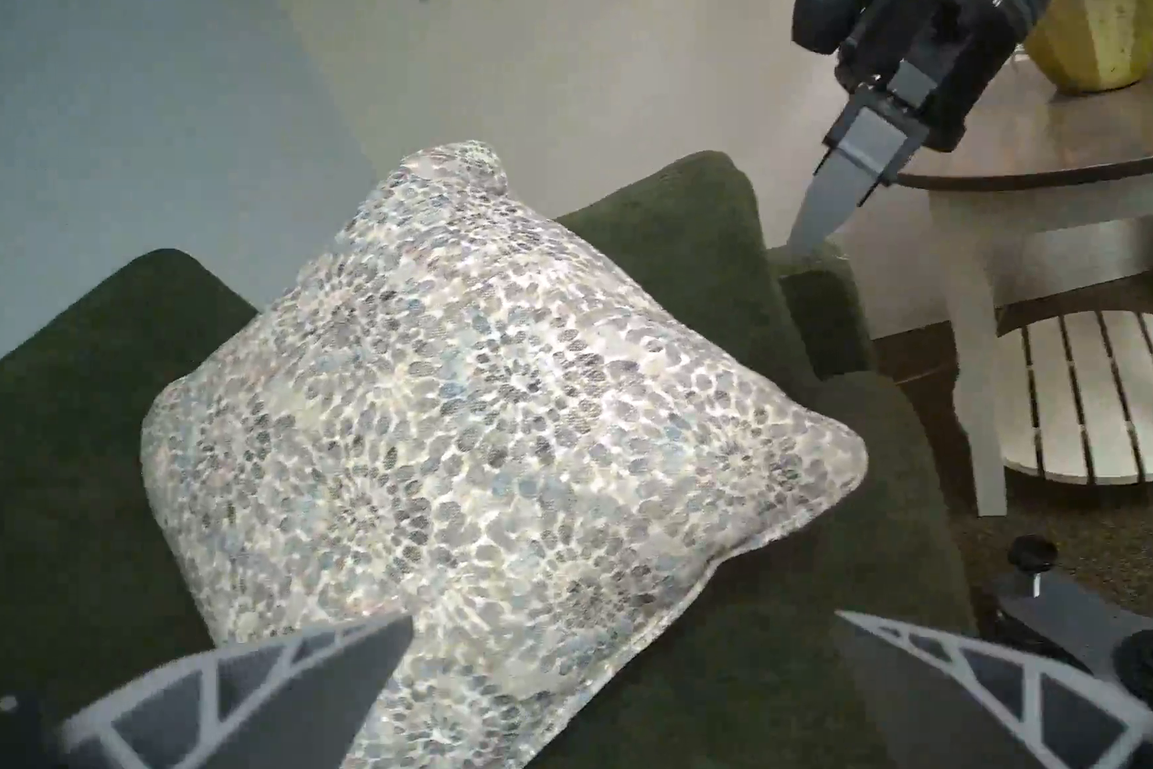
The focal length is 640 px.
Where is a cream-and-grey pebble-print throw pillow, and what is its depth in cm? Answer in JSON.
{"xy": [489, 449], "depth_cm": 35.3}
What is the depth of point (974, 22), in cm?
28.8
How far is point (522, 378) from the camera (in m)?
0.363
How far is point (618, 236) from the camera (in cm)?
56.9
